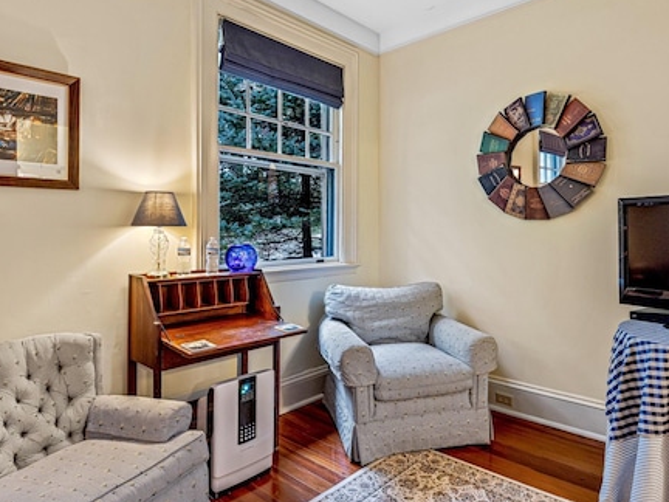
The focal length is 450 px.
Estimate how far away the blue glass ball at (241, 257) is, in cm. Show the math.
Endpoints: (223, 258), (258, 258)
True span ≈ 20.5 cm
Span in pixels = 258 - 223 = 35 px
Depth = focal length · true span / span in pixels = 450 · 20.5 / 35 = 263.6 cm
